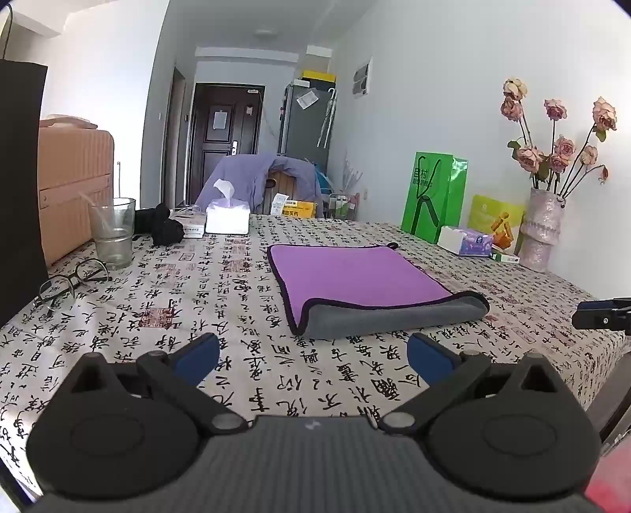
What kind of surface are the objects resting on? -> The objects rest on a table covered with a pale cloth bearing dark calligraphy-style characters.
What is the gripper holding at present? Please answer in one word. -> Nothing
Relative to the camera, is the purple towel at (355, 276) nearer than the tablecloth at (197, 316)? True or false? -> false
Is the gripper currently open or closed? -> It is open.
in the picture how much farther away the green bag at (434, 197) is than the tissue box at (228, 215)
[mm] Roughly is fine. Number only. -> 178
How far off is the tissue box at (228, 215) from the purple towel at (355, 276) (mm)? Roughly is fine. Number only. -> 333
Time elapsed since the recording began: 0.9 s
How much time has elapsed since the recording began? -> The elapsed time is 0.9 s.
